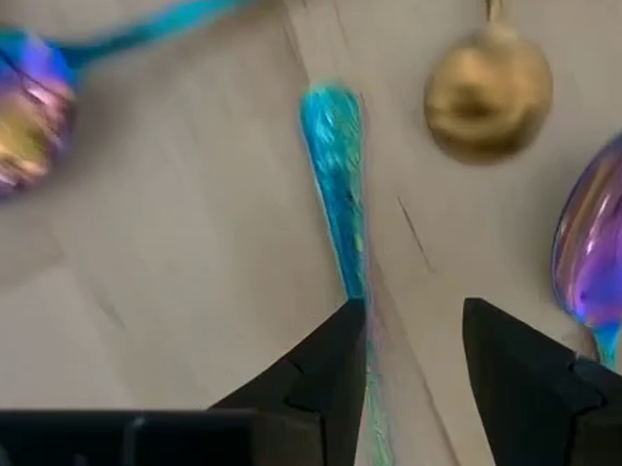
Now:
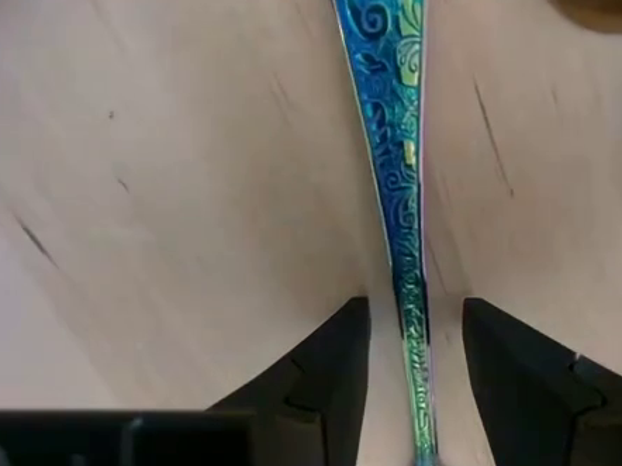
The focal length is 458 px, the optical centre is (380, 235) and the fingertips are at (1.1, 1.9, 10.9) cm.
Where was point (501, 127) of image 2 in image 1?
[421, 228]
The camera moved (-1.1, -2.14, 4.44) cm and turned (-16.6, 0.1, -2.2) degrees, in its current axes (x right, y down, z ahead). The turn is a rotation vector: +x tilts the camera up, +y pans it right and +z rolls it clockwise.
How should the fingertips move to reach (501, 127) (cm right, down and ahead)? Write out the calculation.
Match in image 1: (421, 228)
Lens distortion: small
With the camera's turn undone = (421, 228) rotated by (16.6, -0.1, 2.2) degrees = (425, 93)
Parallax in x = 425 - 501 = -76 px
Pixels from centre = 425 - 380 = 45 px
Depth = (focal length × move right - pixels from centre × move ahead) / parallax = (458 × (-1.1) - 45 × 4.44) / (-76) = (-503.8 - 199.8) / (-76) = -703.6 / (-76) = 9.3 cm
Right of the camera = (x - centre x) × depth / focal length = (501 - 380) × 9.3 / 458 = 2.5 cm
Down from the camera = (y - centre y) × depth / focal length = (127 - 235) × 9.3 / 458 = -2.2 cm
Offset = (right, down, depth) - fingertips = (2.5, -2.2, 9.3) - (1.1, 1.9, 10.9) = (1.4, -4.1, -1.6) cm
Between the fingers? no
